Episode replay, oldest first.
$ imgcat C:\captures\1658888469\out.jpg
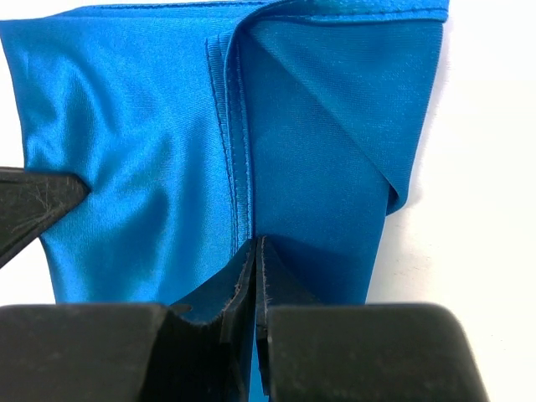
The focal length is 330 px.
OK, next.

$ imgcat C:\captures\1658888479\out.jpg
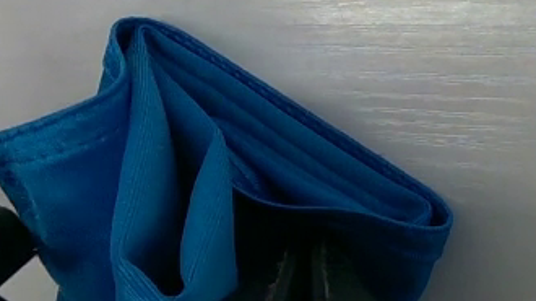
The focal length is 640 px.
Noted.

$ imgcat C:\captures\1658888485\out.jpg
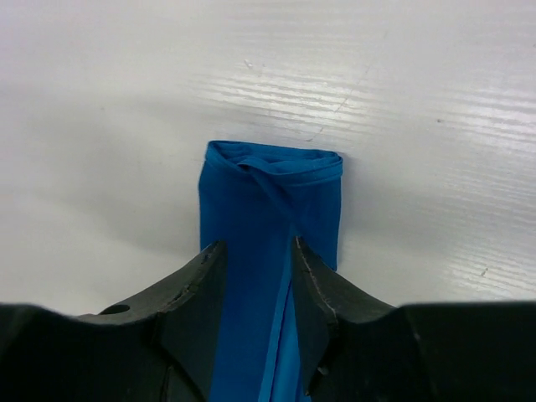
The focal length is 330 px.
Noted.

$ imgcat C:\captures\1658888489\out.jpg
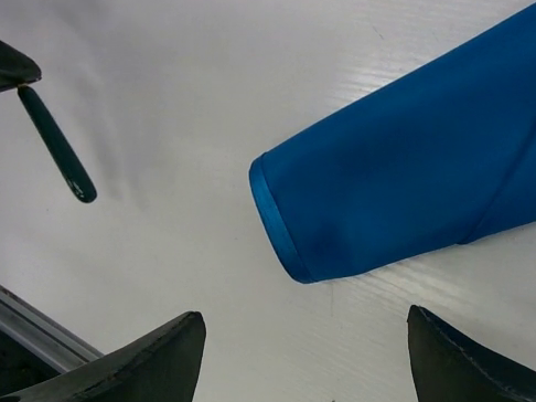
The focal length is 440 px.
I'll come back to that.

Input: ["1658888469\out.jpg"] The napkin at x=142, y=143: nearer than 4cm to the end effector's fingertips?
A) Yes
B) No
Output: B)
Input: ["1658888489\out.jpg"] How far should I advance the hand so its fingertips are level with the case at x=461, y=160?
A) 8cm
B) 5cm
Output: A)
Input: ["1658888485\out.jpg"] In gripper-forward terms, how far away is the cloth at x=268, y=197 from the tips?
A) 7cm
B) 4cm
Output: B)
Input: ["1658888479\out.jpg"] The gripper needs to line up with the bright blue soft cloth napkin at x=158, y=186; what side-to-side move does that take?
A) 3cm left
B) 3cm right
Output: A)
